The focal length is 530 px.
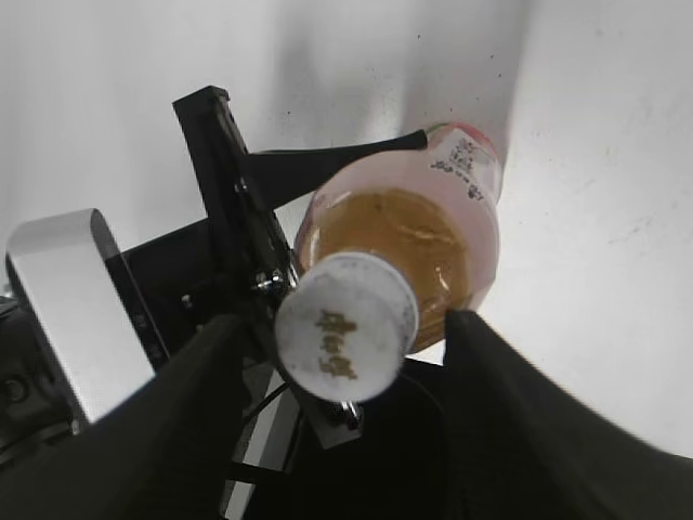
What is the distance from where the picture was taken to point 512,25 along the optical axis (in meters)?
0.276

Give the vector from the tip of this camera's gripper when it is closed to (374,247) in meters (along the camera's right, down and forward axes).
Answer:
(0.007, -0.024, 0.011)

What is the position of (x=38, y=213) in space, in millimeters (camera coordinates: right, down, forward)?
(-242, -21, 418)

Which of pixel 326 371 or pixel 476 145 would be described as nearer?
pixel 326 371

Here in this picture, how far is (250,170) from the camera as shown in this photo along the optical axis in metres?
0.198

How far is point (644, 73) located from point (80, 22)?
34.3 centimetres

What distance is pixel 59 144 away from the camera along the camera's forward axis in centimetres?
39.3

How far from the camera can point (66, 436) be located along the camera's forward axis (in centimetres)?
23.5

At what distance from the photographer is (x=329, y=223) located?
0.144m

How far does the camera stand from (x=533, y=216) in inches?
11.84

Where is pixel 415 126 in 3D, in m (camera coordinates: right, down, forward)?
(0.038, -0.066, 0.307)

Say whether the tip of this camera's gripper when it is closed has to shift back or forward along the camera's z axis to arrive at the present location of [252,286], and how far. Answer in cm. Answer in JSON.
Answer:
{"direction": "forward", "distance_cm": 7.3}

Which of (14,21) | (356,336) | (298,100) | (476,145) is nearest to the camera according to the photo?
(356,336)

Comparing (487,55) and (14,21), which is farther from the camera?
(14,21)

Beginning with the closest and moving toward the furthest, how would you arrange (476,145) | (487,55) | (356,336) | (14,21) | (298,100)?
(356,336) < (476,145) < (487,55) < (298,100) < (14,21)

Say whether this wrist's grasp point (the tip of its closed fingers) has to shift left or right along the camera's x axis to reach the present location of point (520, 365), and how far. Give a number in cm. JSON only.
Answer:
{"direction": "right", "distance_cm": 3.1}

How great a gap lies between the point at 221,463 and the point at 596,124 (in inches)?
9.99

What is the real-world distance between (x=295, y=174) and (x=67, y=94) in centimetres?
26.4

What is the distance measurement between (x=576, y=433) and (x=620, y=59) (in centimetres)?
24.8

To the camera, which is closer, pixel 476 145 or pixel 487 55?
pixel 476 145

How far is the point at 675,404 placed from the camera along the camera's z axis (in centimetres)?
30.6

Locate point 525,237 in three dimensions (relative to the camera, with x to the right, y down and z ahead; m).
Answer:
(0.101, -0.001, 0.305)

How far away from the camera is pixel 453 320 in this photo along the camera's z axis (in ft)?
0.364

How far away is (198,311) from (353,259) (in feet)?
0.320

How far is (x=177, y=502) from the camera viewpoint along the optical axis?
76 millimetres

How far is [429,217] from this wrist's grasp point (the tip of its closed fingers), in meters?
0.040
